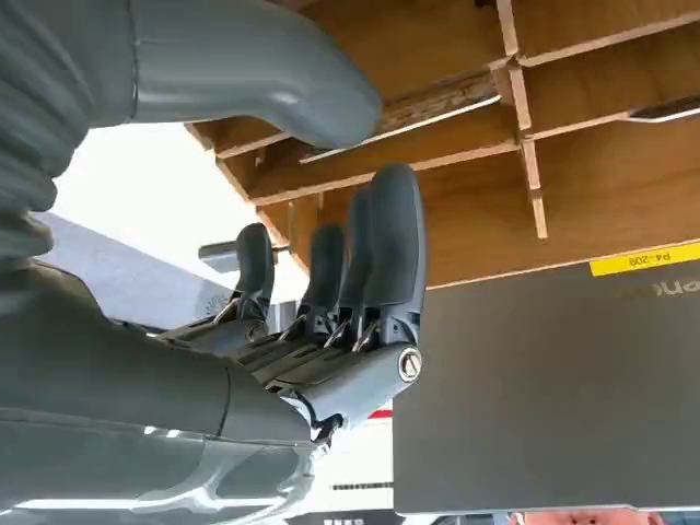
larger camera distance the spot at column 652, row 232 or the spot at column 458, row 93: The spot at column 652, row 232
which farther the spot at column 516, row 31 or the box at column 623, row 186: The box at column 623, row 186
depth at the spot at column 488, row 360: 0.300 metres
